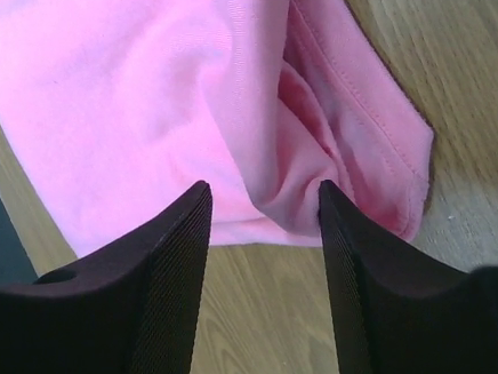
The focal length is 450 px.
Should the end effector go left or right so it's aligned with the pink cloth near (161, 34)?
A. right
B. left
B.
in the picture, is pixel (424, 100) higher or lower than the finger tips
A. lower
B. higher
B.
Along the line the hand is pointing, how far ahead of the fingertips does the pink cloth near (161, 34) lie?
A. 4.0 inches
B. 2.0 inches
B.
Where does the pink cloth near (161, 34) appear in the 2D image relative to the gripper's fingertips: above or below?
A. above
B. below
A.
